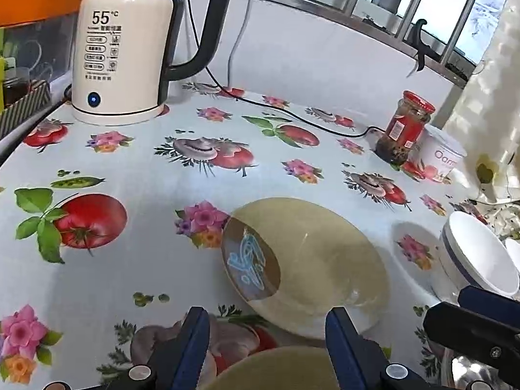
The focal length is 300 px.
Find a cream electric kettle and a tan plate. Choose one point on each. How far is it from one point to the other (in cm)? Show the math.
Cream electric kettle: at (130, 13), depth ≈ 24.3 cm
Tan plate: at (295, 258), depth ≈ 25.4 cm
Gap in the image plane ≈ 32.9 cm
Depth gap = 25.4 - 24.3 = 1.1 cm
Total distance = sqrt(gap in the image plane^2 + depth gap^2) = sqrt(32.9^2 + 1.1^2) = 32.9 cm
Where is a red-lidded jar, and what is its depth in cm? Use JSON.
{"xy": [413, 114], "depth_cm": 43.3}
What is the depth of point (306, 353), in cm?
17.6
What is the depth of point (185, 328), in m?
0.100
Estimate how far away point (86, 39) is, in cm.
25.1
